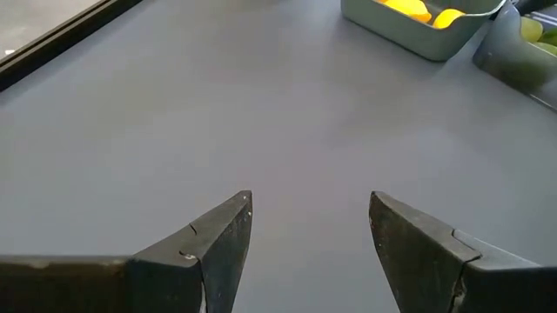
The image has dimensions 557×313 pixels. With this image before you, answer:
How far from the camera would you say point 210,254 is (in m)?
0.067

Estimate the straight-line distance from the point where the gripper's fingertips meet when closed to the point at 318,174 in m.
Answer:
0.182

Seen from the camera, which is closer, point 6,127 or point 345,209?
point 345,209

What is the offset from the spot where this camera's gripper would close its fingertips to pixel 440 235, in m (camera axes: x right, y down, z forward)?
(0.031, 0.000, -0.038)

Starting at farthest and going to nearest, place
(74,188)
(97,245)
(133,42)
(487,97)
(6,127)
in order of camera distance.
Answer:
1. (133,42)
2. (487,97)
3. (6,127)
4. (74,188)
5. (97,245)

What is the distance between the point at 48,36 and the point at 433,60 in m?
0.506

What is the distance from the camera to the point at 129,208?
0.263 meters

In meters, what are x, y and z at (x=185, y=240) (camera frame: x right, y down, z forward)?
(-0.023, 0.020, 0.068)

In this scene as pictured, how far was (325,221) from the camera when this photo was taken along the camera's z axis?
26.5cm

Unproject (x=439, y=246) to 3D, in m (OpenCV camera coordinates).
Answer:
(0.037, 0.020, 0.066)

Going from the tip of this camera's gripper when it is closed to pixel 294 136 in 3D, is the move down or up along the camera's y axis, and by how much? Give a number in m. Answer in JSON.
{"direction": "up", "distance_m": 0.044}

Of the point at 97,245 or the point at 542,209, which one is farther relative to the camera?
the point at 542,209

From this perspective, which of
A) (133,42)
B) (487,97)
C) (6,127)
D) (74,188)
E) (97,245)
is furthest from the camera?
(133,42)

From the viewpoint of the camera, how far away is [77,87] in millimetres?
340

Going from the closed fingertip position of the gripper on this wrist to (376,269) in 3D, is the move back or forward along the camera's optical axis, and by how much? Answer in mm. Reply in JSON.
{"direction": "forward", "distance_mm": 134}

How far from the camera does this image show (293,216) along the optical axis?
0.265 meters

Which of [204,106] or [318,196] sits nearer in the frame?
[318,196]

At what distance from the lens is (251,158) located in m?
0.296

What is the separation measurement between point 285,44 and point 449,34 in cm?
20.5

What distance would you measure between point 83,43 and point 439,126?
47.4 centimetres

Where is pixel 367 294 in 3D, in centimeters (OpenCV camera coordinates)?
(7.2, 11.2, 23.3)

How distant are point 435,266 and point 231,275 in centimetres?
5.8

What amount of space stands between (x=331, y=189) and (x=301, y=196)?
31 millimetres

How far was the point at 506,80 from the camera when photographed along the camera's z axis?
364 millimetres

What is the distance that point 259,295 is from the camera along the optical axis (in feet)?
0.755

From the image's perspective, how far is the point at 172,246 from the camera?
65 millimetres
